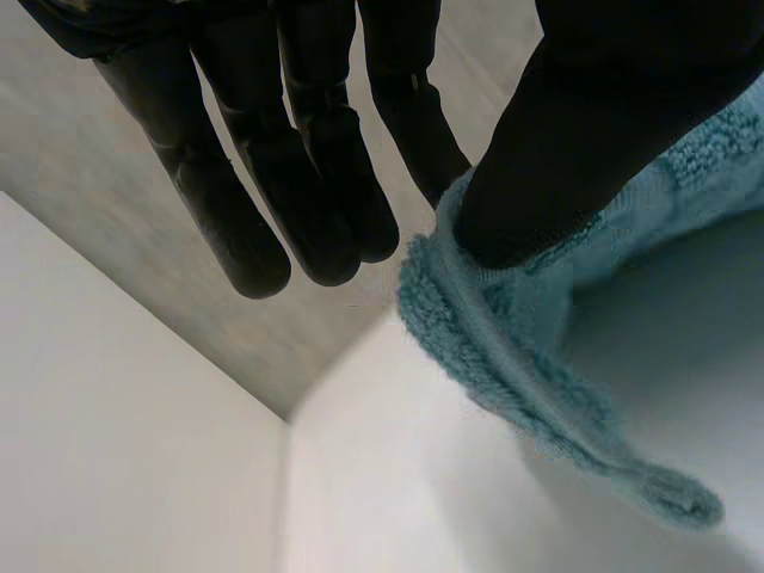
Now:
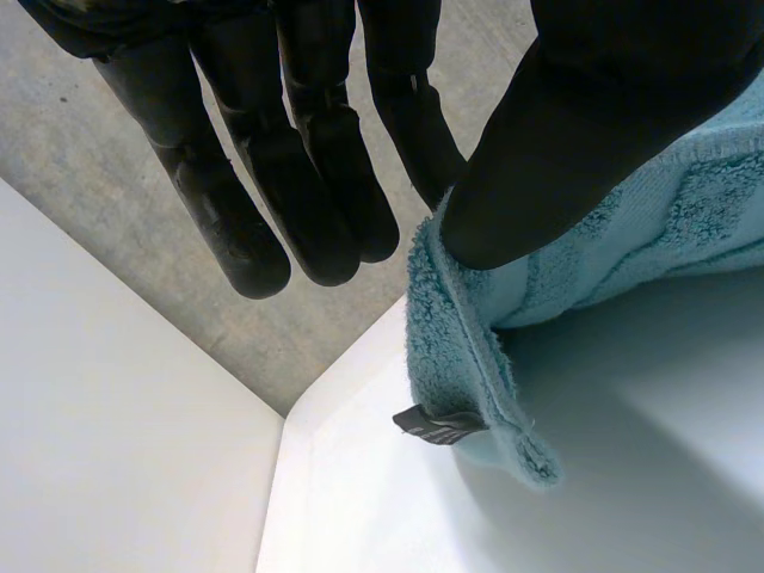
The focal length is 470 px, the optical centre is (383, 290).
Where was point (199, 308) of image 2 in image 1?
[205, 320]
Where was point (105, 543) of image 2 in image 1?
[150, 534]
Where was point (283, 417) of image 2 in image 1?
[286, 421]
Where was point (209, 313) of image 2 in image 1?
[214, 324]
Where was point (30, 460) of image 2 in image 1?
[79, 462]
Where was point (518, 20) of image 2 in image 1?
[497, 55]
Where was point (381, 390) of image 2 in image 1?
[383, 393]
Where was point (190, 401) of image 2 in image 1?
[204, 407]
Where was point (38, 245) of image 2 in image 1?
[56, 264]
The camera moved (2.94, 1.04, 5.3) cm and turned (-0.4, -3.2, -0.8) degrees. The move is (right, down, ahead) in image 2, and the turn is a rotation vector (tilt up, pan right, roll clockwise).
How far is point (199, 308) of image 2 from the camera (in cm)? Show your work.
In image 1: (205, 320)
Lens distortion: small
Corrected for the turn = (205, 320) rotated by (0.4, 3.2, 0.8) degrees = (234, 314)
Parallax in x = 234 - 199 = 35 px
Pixels from centre = 234 - 383 = -149 px
Depth = (focal length * move right - pixels from centre * move ahead) / parallax = (470 * 2.94 - (-149) * 5.3) / 35 = (1381.8 - (-789.7)) / 35 = 2171.5 / 35 = 62.0 cm
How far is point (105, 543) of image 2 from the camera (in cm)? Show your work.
In image 1: (150, 534)
Lens distortion: small
Corrected for the turn = (150, 534) rotated by (0.4, 3.2, 0.8) degrees = (179, 521)
Parallax in x = 179 - 105 = 74 px
Pixels from centre = 179 - 383 = -204 px
Depth = (focal length * move right - pixels from centre * move ahead) / parallax = (470 * 2.94 - (-204) * 5.3) / 74 = (1381.8 - (-1081.2)) / 74 = 2463 / 74 = 33.3 cm
